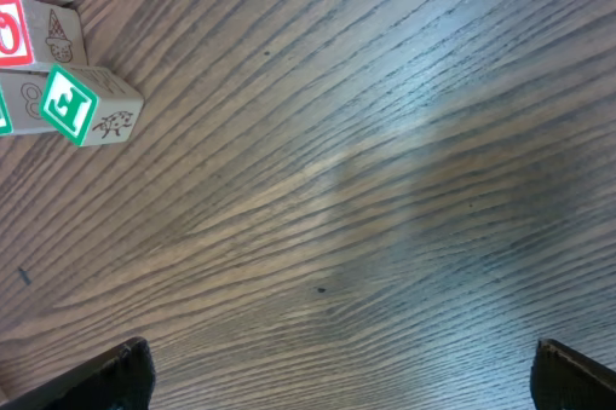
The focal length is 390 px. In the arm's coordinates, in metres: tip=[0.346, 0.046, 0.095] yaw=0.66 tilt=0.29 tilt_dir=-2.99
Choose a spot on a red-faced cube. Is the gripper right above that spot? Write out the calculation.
Red-faced cube: at (30, 29)
Where the gripper would land: (395, 229)
Gap right in the picture: about -0.176 m
Gap up in the picture: about 0.093 m
Picture right, in the arm's axes = (cos(yaw), sin(yaw)) = (cos(0.66), sin(0.66)) = (0.790, 0.613)
Picture up, in the arm's axes = (-sin(yaw), cos(yaw)) = (-0.613, 0.790)
Move = gap right * picture right + gap up * picture up = -0.176 * (0.790, 0.613) + 0.093 * (-0.613, 0.790) = (-0.196, -0.034) m
Goal = tip + move = (0.346, 0.046) + (-0.196, -0.034) = (0.150, 0.012) m
Length of the move = sqrt((-0.196)^2 + (-0.034)^2) = 0.199 m
Lined up (within 0.02 m)? 0.199 >= 0.02, so no
